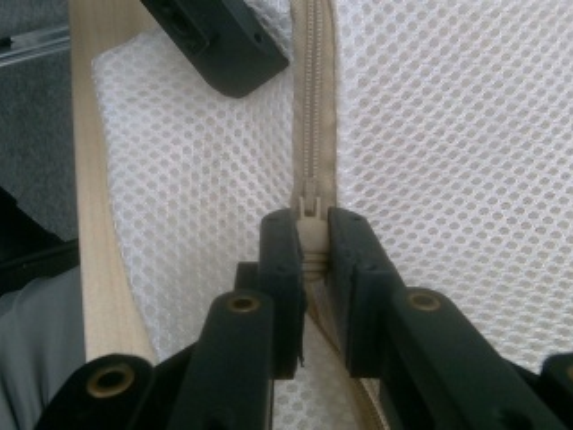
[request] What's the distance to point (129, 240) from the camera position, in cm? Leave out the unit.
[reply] 13.5
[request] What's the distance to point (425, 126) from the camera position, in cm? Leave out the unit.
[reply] 14.3
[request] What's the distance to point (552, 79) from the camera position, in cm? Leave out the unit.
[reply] 14.9
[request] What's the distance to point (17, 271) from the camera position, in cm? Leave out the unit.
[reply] 30.2
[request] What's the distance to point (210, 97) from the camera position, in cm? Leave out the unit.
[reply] 14.9
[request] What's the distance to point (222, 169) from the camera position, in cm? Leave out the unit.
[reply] 14.1
